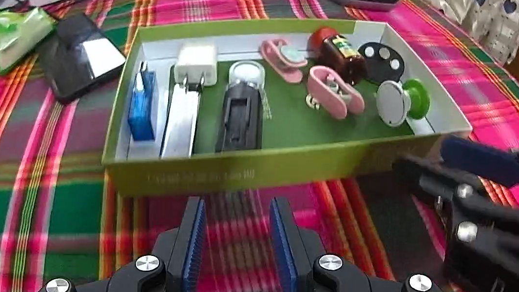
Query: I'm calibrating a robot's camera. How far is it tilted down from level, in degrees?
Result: Approximately 50 deg
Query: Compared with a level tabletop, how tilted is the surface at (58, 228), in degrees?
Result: Approximately 0 deg
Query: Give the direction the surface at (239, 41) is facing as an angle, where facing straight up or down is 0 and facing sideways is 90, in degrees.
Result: Approximately 82 deg
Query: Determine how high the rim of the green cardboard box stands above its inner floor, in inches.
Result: Approximately 1.3 inches
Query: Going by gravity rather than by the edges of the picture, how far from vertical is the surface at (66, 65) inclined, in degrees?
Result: Approximately 89 deg
